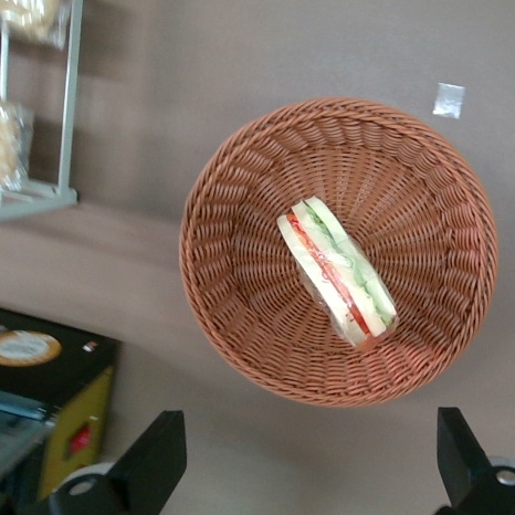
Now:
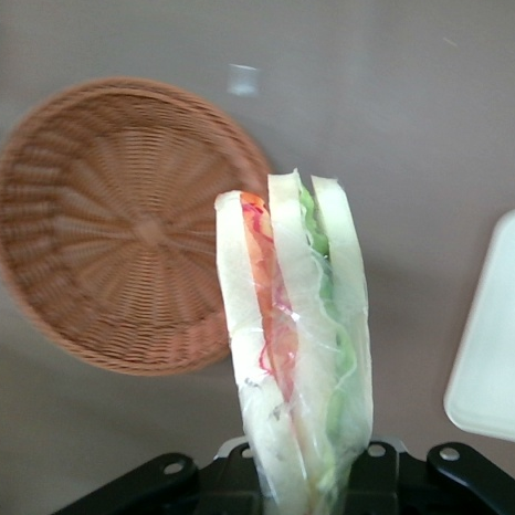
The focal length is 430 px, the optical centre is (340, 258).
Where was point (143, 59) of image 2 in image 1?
[342, 72]
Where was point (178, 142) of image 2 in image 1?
[374, 164]
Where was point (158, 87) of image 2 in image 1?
[383, 112]
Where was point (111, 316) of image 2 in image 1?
[283, 340]
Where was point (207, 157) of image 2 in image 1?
[403, 182]
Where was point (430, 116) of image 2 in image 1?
out of view
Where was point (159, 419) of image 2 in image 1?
[314, 441]
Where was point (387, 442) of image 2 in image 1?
on the gripper
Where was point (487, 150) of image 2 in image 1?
out of view
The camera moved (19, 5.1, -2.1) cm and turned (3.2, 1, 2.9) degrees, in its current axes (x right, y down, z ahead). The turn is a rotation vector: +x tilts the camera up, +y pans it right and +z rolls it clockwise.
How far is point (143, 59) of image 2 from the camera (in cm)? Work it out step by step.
Match in image 1: (342, 72)
Lens distortion: small
With the camera's turn undone = (342, 72) rotated by (-3.2, -1, -2.9) degrees = (326, 100)
Disparity in x = 326 - 143 = 183 px
Pixels from centre = 326 - 340 = -14 px
Depth = (focal length * move right - pixels from centre * move ahead) / disparity = (430 * 19 - (-14) * (-2.1)) / 183 = (8170 - 29.4) / 183 = 8140.6 / 183 = 44.5 cm
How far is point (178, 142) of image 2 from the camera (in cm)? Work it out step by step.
Match in image 1: (374, 164)
Lens distortion: small
With the camera's turn undone = (374, 164) rotated by (-3.2, -1, -2.9) degrees = (362, 188)
Disparity in x = 362 - 178 = 184 px
Pixels from centre = 362 - 340 = 22 px
Depth = (focal length * move right - pixels from centre * move ahead) / disparity = (430 * 19 - 22 * (-2.1)) / 184 = (8170 - (-46.2)) / 184 = 8216.2 / 184 = 44.7 cm
